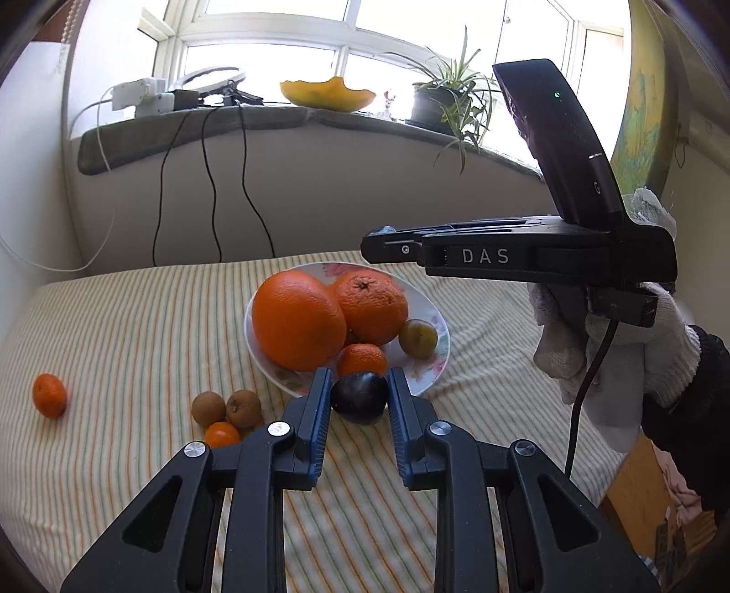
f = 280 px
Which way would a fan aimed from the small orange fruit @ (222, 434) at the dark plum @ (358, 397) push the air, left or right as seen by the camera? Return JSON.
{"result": "right"}
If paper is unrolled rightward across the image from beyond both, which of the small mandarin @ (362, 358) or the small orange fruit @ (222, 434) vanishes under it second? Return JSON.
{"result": "the small mandarin"}
